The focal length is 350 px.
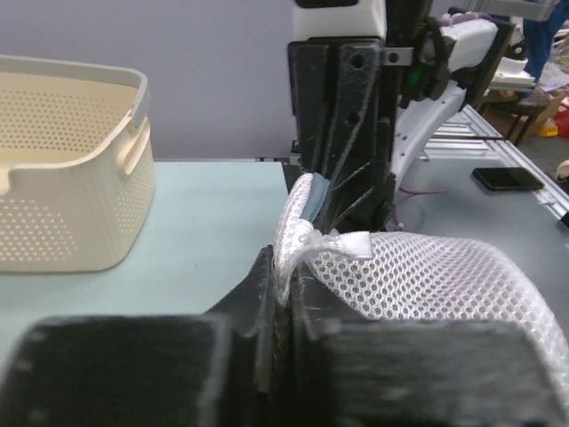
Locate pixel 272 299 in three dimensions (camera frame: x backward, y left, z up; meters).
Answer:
(-0.094, 0.004, -0.023)

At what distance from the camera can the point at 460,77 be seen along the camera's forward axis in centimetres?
49.3

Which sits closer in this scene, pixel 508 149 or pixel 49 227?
pixel 49 227

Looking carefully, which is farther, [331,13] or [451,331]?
[331,13]

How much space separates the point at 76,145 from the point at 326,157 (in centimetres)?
57.1

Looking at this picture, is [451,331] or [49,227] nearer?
[451,331]

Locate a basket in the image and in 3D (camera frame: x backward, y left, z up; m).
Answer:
(62,223), at (-0.412, 0.269, -0.009)

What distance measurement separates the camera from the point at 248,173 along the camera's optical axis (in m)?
0.699

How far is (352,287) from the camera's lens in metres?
0.148

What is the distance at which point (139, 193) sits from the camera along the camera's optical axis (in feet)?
1.704

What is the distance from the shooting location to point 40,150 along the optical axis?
61.6cm

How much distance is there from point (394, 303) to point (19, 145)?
2.337 ft

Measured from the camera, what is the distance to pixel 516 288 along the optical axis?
15.2 centimetres

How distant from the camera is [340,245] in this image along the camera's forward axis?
0.130m

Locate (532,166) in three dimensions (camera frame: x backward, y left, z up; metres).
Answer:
(-0.840, -0.598, 0.120)

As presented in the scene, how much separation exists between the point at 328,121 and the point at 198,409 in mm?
204

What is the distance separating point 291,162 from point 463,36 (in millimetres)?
424

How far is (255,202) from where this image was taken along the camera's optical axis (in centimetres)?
63.9
